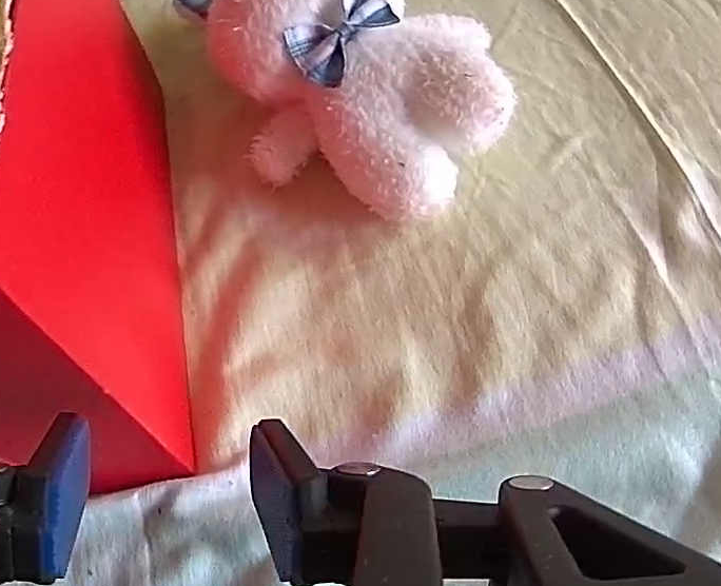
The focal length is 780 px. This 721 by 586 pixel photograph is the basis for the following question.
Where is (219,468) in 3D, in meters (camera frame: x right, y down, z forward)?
(-0.043, 0.056, 0.243)

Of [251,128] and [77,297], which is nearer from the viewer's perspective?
[77,297]

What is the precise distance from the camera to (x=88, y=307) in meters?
0.19

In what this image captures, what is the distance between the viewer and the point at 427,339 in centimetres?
25.7

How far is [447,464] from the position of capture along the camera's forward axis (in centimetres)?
23.4

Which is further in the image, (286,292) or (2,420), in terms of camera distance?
(286,292)

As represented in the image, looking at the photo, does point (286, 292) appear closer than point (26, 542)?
No

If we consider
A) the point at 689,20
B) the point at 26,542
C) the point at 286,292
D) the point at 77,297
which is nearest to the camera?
the point at 26,542

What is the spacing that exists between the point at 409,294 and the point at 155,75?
16.1 centimetres

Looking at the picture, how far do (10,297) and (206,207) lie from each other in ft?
0.51

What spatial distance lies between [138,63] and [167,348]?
0.13 m

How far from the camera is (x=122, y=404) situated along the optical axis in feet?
0.65

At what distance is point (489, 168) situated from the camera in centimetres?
28.7

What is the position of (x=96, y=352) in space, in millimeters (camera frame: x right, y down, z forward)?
(-66, 15, 189)

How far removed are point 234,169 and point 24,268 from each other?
6.21 inches

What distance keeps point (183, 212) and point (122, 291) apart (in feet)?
0.29

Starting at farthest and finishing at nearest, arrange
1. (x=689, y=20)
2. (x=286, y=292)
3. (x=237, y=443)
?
(x=689, y=20), (x=286, y=292), (x=237, y=443)

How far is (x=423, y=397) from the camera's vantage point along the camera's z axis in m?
0.25

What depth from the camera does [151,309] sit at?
0.24 meters

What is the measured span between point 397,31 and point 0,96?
0.489 ft

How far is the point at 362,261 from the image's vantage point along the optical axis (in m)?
0.28

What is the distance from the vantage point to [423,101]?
261 millimetres

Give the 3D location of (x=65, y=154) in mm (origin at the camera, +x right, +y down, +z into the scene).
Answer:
(-79, -37, 199)
